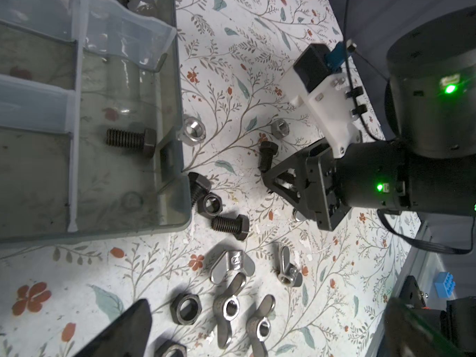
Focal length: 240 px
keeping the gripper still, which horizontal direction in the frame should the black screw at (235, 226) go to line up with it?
Right.
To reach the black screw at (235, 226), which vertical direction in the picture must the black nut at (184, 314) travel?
Up.
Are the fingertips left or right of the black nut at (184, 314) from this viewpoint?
Right.
